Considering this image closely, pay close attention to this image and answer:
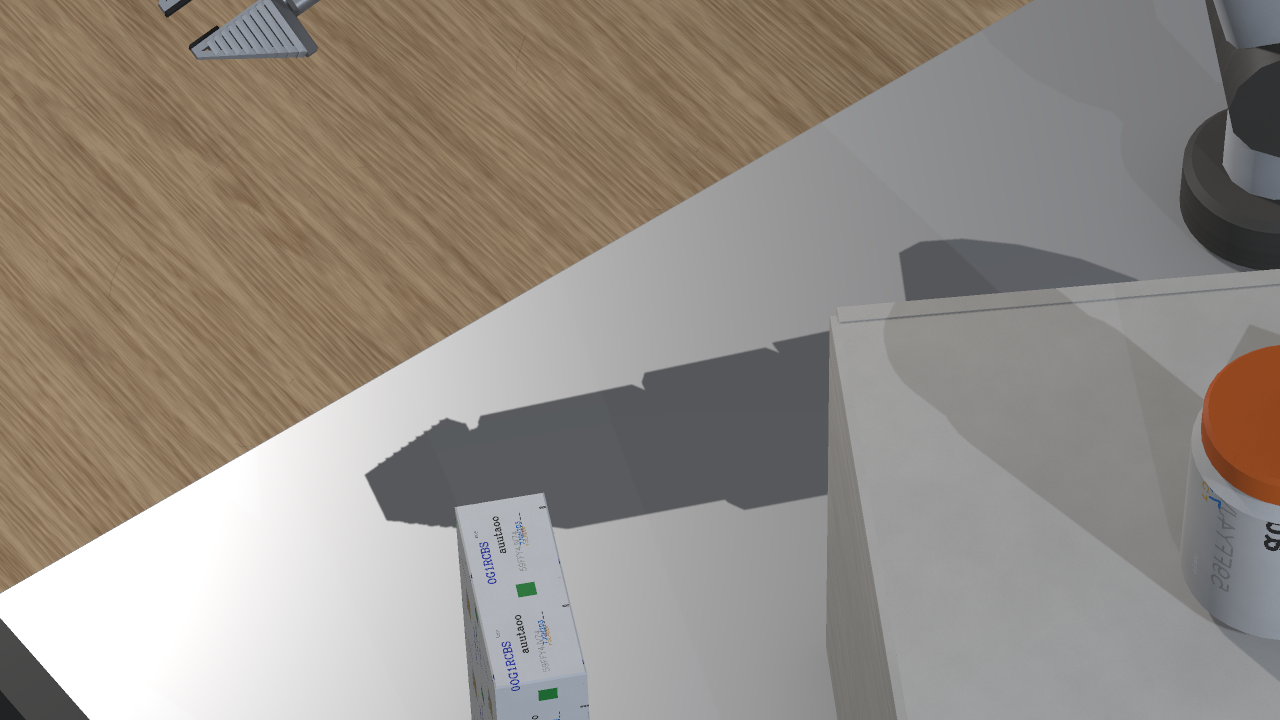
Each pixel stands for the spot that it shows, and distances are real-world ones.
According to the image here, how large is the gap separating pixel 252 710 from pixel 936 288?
41.2 cm

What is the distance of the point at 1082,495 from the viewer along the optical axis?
1937 mm

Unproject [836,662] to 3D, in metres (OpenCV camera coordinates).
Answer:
(0.089, 0.136, 2.125)

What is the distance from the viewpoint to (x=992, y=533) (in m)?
1.92

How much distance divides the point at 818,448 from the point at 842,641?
0.19 m

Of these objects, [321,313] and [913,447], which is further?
[321,313]

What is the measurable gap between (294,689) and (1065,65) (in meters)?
0.55

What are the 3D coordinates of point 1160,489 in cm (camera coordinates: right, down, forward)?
(21.4, 5.3, 193.8)

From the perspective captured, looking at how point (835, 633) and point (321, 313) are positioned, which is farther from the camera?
point (321, 313)

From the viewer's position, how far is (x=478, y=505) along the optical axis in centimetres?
200.9

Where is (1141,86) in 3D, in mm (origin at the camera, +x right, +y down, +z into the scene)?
(257, -140, 2414)

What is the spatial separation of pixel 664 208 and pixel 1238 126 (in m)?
1.12

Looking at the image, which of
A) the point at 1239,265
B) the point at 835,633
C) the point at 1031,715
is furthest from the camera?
the point at 1239,265

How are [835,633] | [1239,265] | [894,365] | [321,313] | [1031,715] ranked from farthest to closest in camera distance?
1. [321,313]
2. [1239,265]
3. [835,633]
4. [894,365]
5. [1031,715]

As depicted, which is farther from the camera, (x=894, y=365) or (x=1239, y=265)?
(x=1239, y=265)

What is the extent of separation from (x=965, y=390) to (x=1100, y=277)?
1.195 ft

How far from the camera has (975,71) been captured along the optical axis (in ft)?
7.95

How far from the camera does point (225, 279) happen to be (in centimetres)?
330.9

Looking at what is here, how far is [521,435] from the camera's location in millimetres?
2265

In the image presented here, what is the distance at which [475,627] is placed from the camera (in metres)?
2.00

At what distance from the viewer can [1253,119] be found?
2.25 meters

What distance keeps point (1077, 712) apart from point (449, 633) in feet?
1.36

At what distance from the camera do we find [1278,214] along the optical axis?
2303 mm
